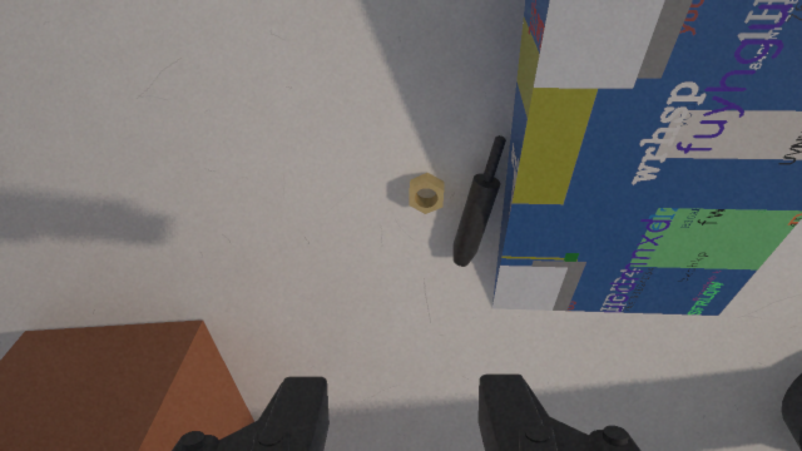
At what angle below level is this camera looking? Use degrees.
54 degrees

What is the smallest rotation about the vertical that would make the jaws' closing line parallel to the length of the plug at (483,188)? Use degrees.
79 degrees

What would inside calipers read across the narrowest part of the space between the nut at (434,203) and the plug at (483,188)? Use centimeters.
0.8 cm

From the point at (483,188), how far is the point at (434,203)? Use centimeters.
2.0 cm

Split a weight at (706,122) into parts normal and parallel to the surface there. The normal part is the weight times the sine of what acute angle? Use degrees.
74 degrees

